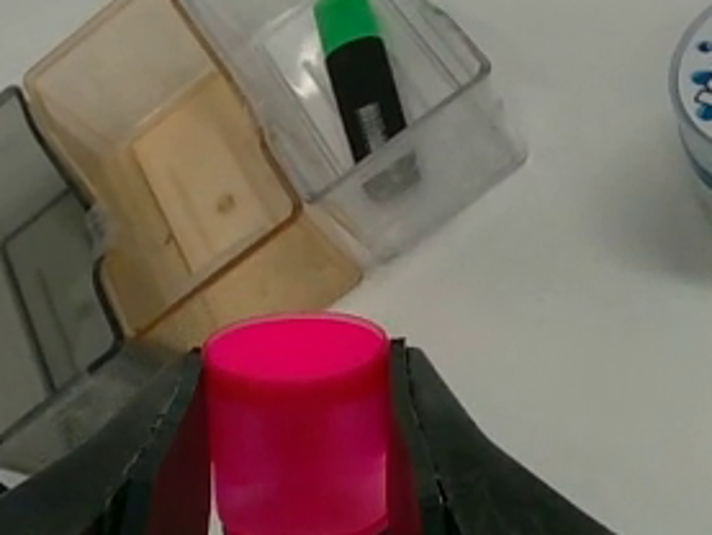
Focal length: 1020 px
### From the camera, how far is the pink cap at (302,438)?
Approx. 13.5 centimeters

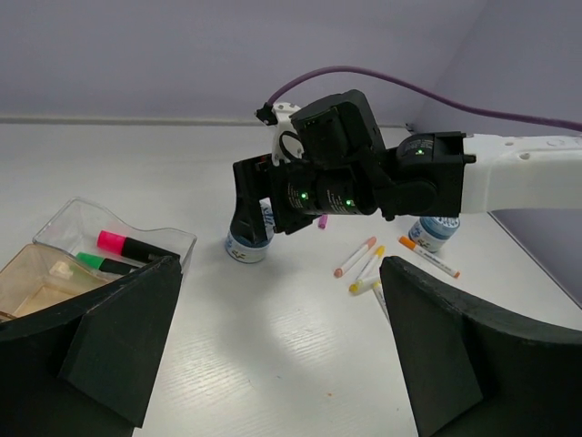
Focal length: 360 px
### From the camera, how far is the tan tray at (42,287)?
Approx. 40.9 centimeters

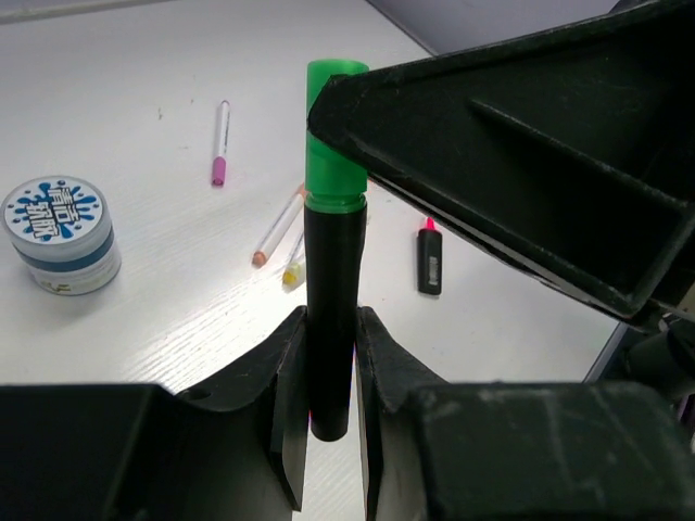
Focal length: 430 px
### From the camera, how far is the spot at (566,22)?
Approx. 59.4 centimeters

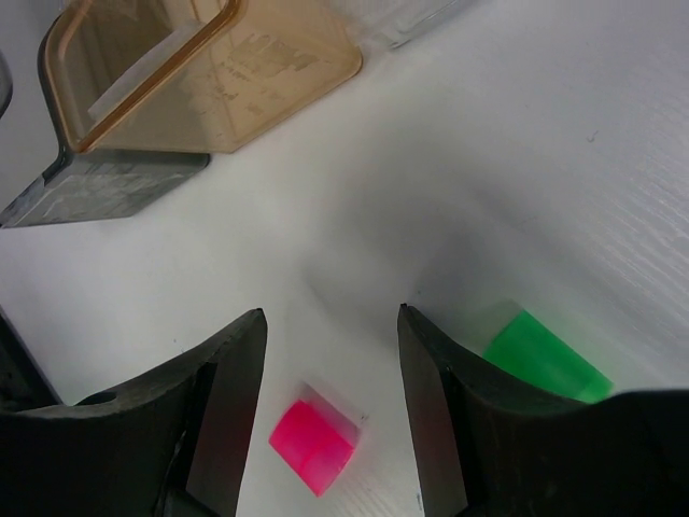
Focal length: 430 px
### From the camera, how far is the pink cube at (313,443)?
Approx. 16.7 centimeters

